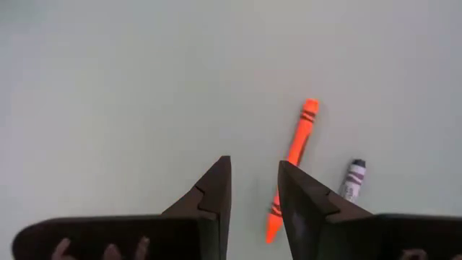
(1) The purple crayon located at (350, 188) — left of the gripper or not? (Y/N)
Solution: N
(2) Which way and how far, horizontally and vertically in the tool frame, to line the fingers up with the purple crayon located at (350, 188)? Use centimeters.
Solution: 6.3 cm to the right, 3.0 cm down
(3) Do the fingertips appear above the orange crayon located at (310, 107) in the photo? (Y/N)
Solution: N
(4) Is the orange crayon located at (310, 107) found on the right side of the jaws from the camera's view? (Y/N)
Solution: Y
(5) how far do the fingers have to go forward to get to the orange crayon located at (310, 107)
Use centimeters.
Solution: 5.5 cm
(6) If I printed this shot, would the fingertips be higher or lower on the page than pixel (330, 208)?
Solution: higher
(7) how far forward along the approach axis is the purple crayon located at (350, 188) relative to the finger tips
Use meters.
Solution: 0.030 m
